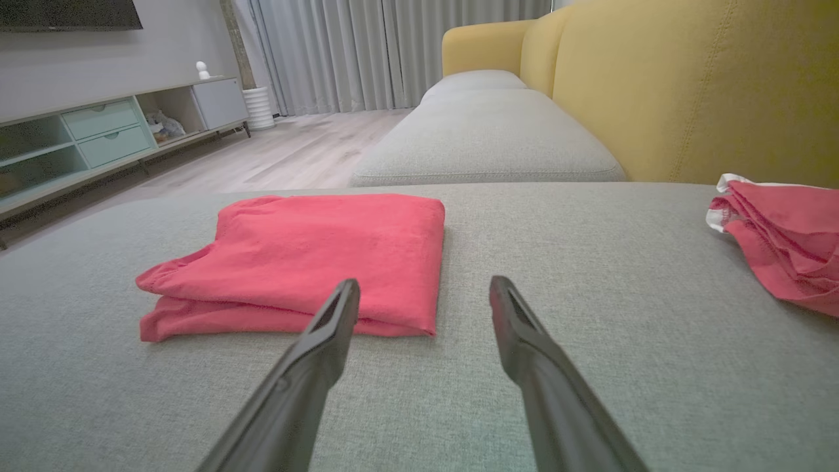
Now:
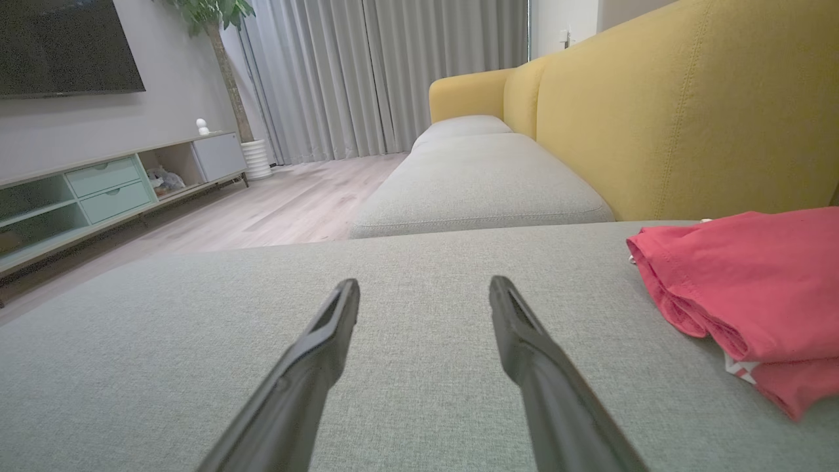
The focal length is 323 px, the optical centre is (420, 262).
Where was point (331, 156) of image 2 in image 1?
[337, 108]
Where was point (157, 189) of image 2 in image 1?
[157, 134]
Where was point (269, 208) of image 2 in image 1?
[270, 159]
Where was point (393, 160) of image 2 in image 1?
[401, 115]
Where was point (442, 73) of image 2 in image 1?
[457, 21]
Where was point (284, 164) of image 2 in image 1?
[287, 115]
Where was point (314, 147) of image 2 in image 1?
[319, 97]
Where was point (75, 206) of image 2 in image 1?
[73, 148]
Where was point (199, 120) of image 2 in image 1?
[199, 63]
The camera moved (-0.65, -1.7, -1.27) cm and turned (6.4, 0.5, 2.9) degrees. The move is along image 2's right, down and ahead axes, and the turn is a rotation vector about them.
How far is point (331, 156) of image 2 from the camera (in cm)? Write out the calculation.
Same point in image 1: (337, 108)
Lens distortion: small
Without the rotation = (337, 108) rotated by (-6.4, -0.5, -2.9) degrees = (331, 154)
Shift in y = 154 - 156 = -2 px, too small to triangulate
Estimated depth ≈ 379.2 cm
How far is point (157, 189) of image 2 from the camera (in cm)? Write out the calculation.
Same point in image 1: (157, 134)
Lens distortion: small
Without the rotation = (157, 134) rotated by (-6.4, -0.5, -2.9) degrees = (156, 186)
Shift in y = 186 - 189 = -3 px, too small to triangulate
Estimated depth ≈ 222.4 cm
